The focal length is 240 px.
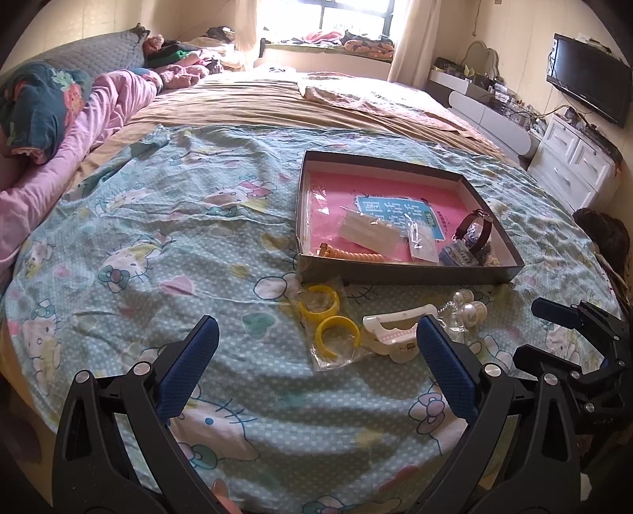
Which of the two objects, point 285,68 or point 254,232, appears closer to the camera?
point 254,232

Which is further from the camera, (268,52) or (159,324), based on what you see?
(268,52)

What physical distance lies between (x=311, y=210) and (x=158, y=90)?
133.5 centimetres

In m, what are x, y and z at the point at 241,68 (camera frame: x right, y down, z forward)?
(-0.714, -1.751, 1.751)

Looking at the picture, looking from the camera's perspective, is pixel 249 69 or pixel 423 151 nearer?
pixel 423 151

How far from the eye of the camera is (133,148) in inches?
16.45

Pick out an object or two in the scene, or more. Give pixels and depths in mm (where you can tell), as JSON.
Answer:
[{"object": "teal cartoon-print bedspread", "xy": [158, 253], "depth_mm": 243}, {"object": "watch", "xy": [474, 229], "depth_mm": 300}, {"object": "dark tray", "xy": [407, 272], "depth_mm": 232}, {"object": "white dresser", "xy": [573, 174]}, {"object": "TV", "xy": [589, 87]}, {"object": "orange coil band", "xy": [358, 255]}]

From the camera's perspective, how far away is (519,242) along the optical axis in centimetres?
32.9

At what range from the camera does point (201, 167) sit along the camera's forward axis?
0.384 meters

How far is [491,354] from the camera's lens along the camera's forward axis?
0.191m

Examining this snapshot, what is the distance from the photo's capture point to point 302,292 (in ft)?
0.767

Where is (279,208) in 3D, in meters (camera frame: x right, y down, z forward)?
(-0.048, -0.058, 0.316)

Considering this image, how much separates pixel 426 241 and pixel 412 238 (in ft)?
0.072

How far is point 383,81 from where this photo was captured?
137.4 centimetres

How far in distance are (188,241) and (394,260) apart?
0.793ft

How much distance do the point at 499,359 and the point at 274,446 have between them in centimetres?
23.0

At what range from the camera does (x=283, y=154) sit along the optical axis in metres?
0.435

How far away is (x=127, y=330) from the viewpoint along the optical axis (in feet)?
0.575
